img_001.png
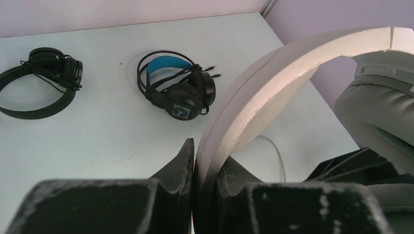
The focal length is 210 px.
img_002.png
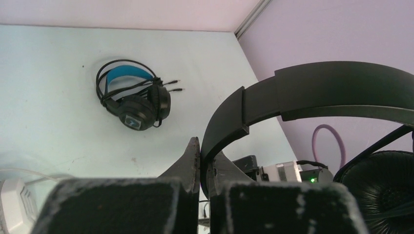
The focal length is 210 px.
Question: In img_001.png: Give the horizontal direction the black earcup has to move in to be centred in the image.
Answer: Right

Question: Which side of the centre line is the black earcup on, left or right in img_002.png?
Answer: Left

